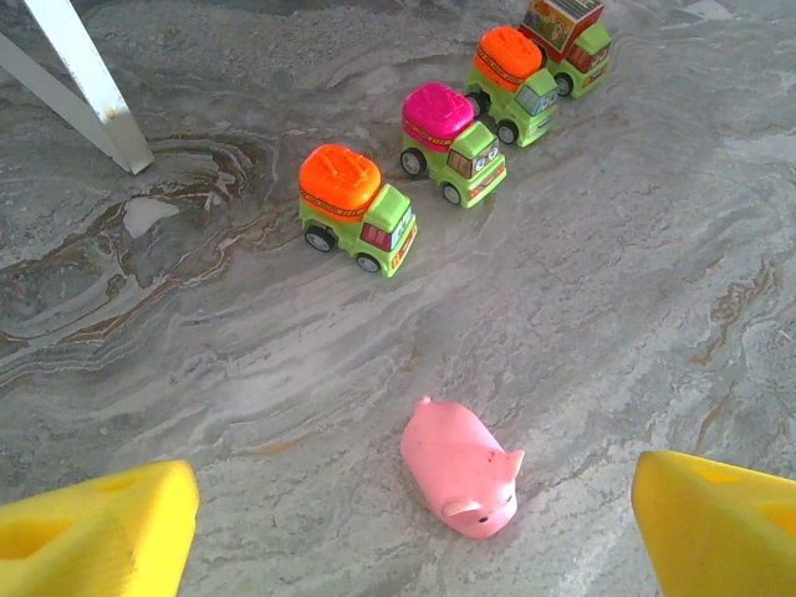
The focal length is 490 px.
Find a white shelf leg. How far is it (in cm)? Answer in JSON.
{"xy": [95, 87], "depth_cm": 16.9}
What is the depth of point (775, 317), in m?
0.23
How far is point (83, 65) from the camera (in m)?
0.16
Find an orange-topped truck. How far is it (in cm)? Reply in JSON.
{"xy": [355, 209], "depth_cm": 18.3}
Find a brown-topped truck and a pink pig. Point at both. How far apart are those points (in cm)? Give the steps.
Brown-topped truck: pixel (570, 37), depth: about 24.4 cm
Pink pig: pixel (460, 469), depth: about 15.6 cm
Offset across the image: about 19.7 cm
Depth offset = 24.4 - 15.6 = 8.8 cm
Total distance = sqrt(offset across the image^2 + depth offset^2) = sqrt(19.7^2 + 8.8^2) = 21.6 cm
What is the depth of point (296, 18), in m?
0.27
